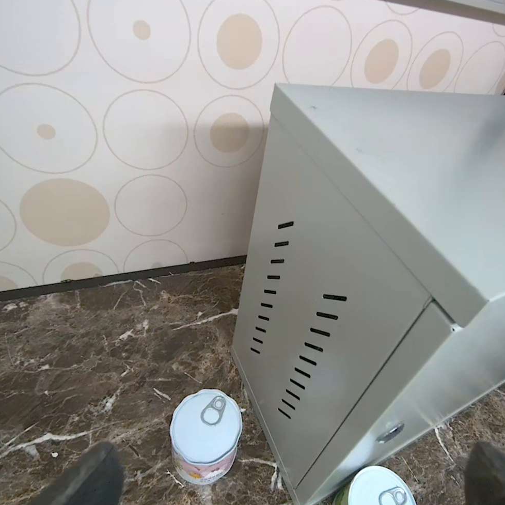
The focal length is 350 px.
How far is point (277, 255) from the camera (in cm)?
31.4
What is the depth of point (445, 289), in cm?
16.4
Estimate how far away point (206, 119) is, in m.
0.476
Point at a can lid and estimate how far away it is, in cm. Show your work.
Location: (204, 428)
Edge pixels: (179, 405), (233, 448)
Apparent size = sqrt((233 - 179)^2 + (448 - 405)^2) = 69 px
True size ≈ 7.2 cm
Depth = focal length * true size / apparent size = 350 * 7.2 / 69 = 36.5 cm
